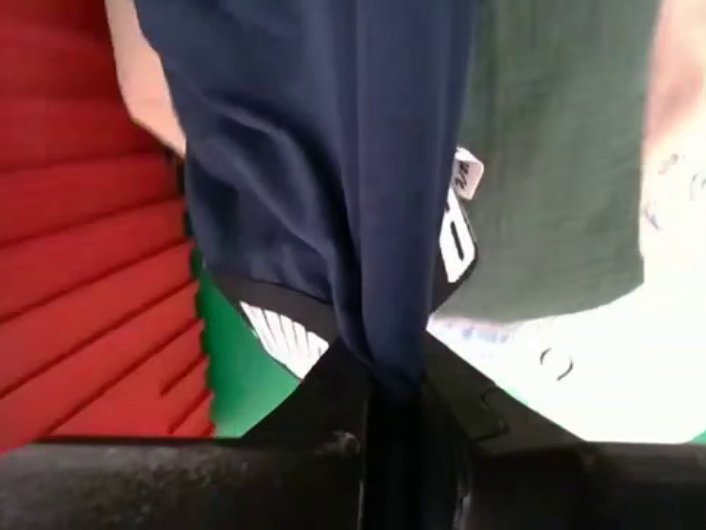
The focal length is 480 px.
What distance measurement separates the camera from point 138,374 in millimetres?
299

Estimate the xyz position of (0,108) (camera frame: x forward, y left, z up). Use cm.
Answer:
(19.5, 15.0, 6.7)

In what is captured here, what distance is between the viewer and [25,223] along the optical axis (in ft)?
0.699

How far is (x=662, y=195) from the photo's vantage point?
0.257m

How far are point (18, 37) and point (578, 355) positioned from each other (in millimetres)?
335

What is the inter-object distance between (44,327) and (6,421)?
46 millimetres

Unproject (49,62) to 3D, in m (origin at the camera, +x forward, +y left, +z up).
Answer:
(0.217, 0.143, 0.095)

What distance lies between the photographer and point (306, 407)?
6.8cm

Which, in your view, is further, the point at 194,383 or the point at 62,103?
the point at 194,383

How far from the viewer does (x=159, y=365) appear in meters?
0.319

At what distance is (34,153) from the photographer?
0.702ft

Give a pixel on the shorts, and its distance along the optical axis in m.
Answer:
(383,354), 0.082 m

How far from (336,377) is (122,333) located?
24.6cm

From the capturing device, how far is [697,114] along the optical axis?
0.781 feet

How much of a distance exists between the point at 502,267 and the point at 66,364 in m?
0.223

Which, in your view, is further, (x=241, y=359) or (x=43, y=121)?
(x=241, y=359)

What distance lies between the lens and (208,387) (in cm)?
39.0

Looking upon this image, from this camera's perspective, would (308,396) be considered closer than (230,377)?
Yes
